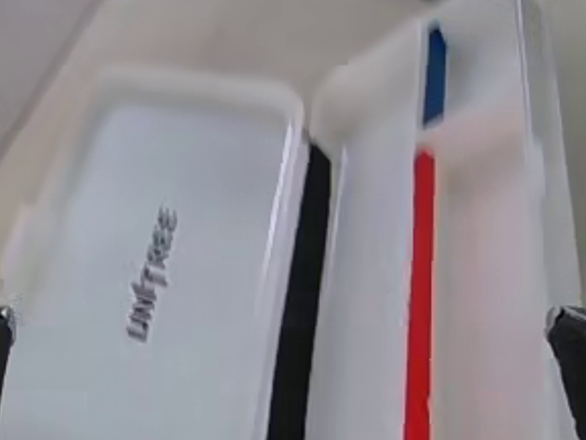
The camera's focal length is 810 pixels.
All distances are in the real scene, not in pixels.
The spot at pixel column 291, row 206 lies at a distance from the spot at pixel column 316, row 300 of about 4.0 cm.
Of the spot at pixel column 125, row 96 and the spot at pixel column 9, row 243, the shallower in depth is the spot at pixel column 9, row 243.
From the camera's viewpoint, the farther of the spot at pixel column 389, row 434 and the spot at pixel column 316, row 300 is the spot at pixel column 316, row 300.
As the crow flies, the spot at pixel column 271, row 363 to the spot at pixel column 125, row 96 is 13.7 cm.
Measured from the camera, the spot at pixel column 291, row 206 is 27.2 cm away.
